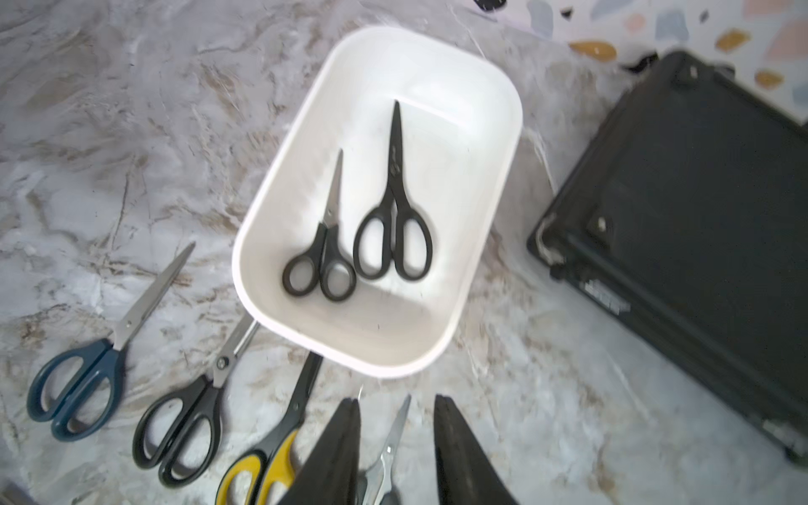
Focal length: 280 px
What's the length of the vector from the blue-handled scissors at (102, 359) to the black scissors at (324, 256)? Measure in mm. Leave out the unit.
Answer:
199
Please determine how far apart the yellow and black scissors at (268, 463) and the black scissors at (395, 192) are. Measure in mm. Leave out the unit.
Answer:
238
